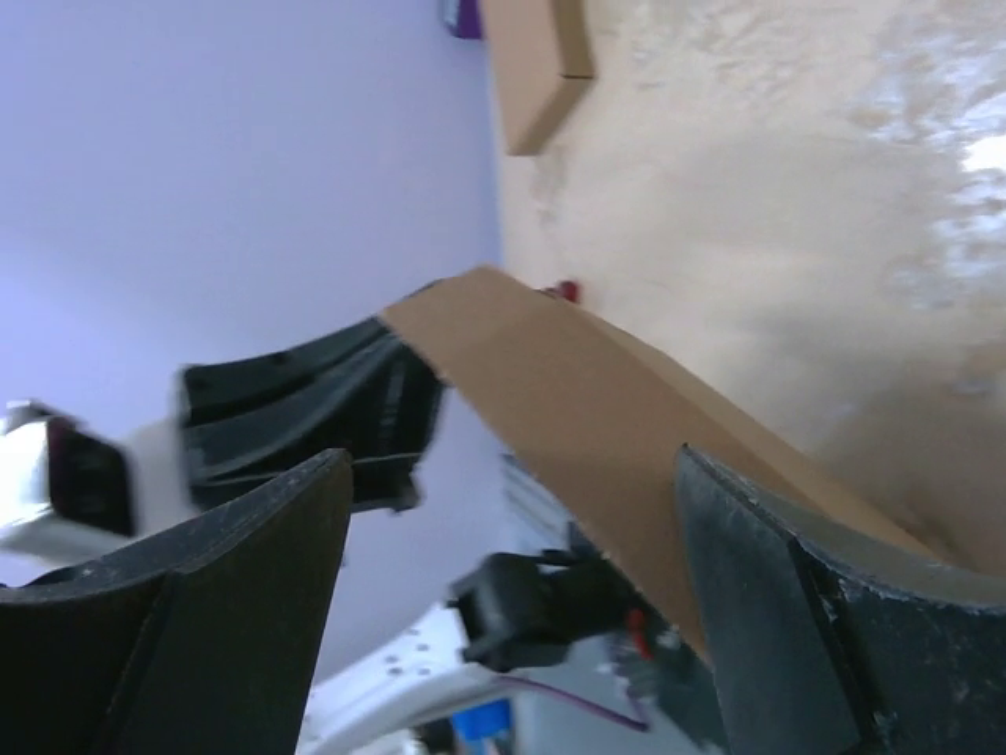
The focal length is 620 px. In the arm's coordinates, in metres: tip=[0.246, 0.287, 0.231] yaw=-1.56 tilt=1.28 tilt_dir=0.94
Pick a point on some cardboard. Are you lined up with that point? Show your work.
Cardboard: pixel (591, 408)
Where the gripper would land if it went straight down: (584, 450)
Gap right in the picture ≈ -0.014 m
Gap up in the picture ≈ 0.006 m
Picture right, in the arm's axes = (cos(yaw), sin(yaw)) = (cos(-1.56), sin(-1.56)) = (0.011, -1.000)
Picture up, in the arm's axes = (-sin(yaw), cos(yaw)) = (1.000, 0.011)
Move = gap right · picture right + gap up · picture up = -0.014 · (0.011, -1.000) + 0.006 · (1.000, 0.011) = (0.006, 0.014) m
Goal = tip + move = (0.246, 0.287) + (0.006, 0.014) = (0.252, 0.301) m
Length of the move = √(0.006² + 0.014²) = 0.015 m
Lined up (within 0.02 m)? 0.015 < 0.02, so yes
